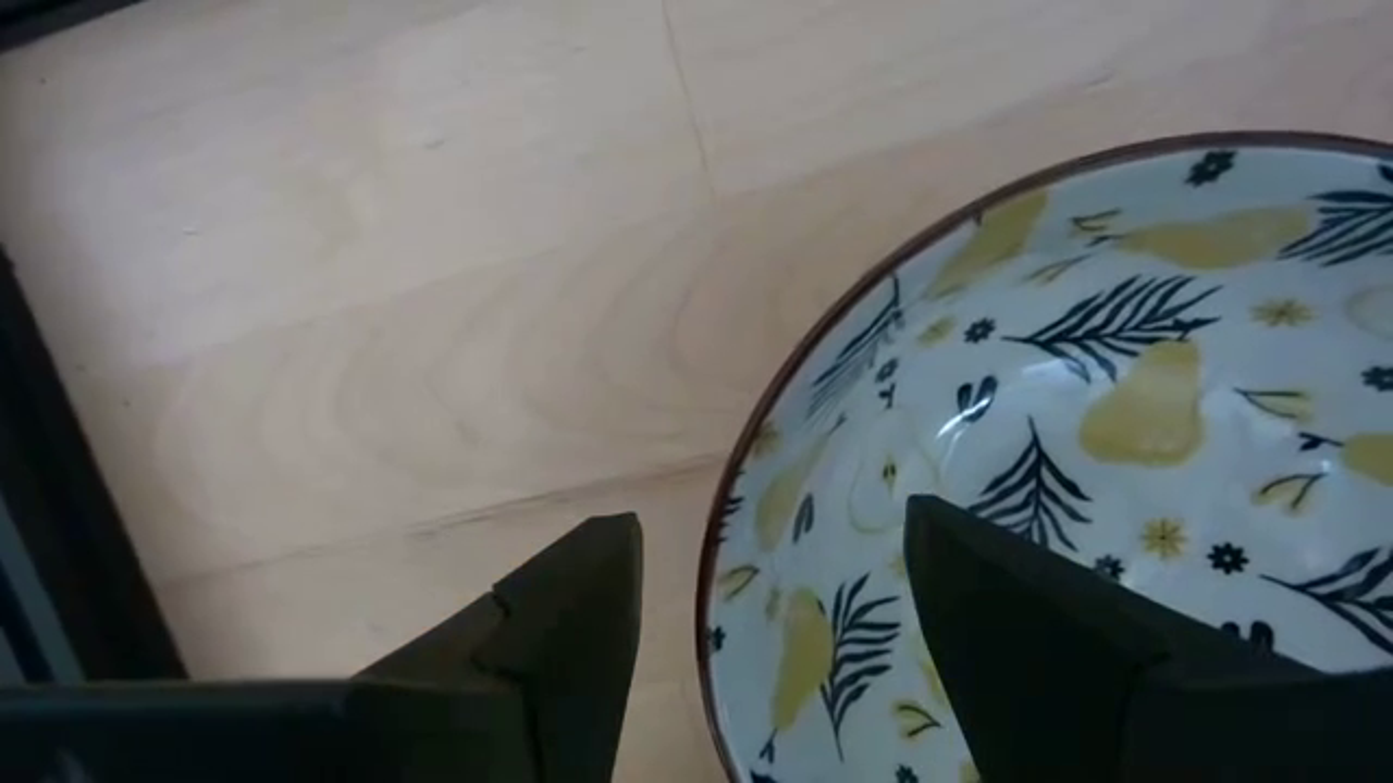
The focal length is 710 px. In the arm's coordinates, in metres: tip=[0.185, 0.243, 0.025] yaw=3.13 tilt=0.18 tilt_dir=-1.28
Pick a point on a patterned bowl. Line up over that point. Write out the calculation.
Patterned bowl: at (1100, 368)
Going straight down, the gripper lands at: (767, 521)
Offset right in the image ≈ 0.057 m
Offset up in the image ≈ 0.022 m
Image right, in the arm's axes = (cos(yaw), sin(yaw)) = (cos(3.13), sin(3.13)) = (-1.000, 0.012)
Image up, in the arm's axes = (-sin(yaw), cos(yaw)) = (-0.012, -1.000)
Move = offset right × image right + offset up × image up = 0.057 × (-1.000, 0.012) + 0.022 × (-0.012, -1.000) = (-0.057, -0.021) m
Goal = tip + move = (0.185, 0.243) + (-0.057, -0.021) = (0.128, 0.222) m
Distance to move = √((-0.057)² + (-0.021)²) = 0.061 m
Already lined up (within 0.02 m)? 0.061 ≥ 0.02, so no
